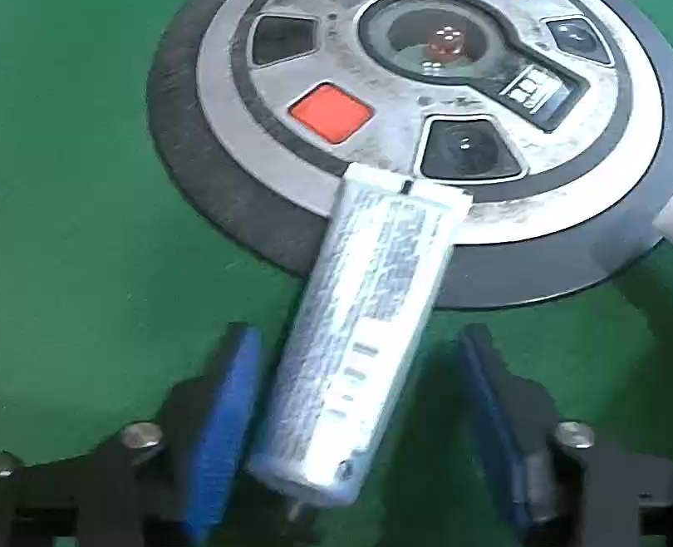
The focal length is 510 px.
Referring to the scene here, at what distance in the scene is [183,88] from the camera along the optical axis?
0.584 ft

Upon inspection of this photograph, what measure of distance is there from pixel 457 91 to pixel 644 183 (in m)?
0.075

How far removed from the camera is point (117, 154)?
165 mm

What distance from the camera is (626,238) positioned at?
0.141 metres

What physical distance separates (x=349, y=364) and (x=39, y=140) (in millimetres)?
150

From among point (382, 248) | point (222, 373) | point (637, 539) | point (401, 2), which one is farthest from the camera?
point (401, 2)

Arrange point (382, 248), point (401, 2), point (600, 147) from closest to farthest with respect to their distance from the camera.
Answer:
1. point (382, 248)
2. point (600, 147)
3. point (401, 2)

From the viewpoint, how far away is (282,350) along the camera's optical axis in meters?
0.133

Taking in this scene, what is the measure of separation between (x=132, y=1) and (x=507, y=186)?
198 millimetres

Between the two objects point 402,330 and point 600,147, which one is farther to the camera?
point 600,147

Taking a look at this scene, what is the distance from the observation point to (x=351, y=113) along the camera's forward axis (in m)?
0.167

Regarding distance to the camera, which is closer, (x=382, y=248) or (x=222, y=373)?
(x=222, y=373)

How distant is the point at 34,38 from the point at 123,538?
0.800ft

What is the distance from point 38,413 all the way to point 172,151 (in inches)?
3.77

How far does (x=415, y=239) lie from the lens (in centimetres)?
13.2

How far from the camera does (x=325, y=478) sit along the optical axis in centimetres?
9.8

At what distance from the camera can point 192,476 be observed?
0.074 m

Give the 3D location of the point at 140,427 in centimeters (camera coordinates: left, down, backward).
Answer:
(3.4, 2.8, -8.2)

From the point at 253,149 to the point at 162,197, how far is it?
0.034 metres

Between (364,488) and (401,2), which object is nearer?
(364,488)

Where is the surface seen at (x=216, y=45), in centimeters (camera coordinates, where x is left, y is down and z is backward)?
(5.0, -9.1, -18.9)

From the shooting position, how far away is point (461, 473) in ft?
0.379

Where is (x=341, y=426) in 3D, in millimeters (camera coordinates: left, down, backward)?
(-1, 32, -104)
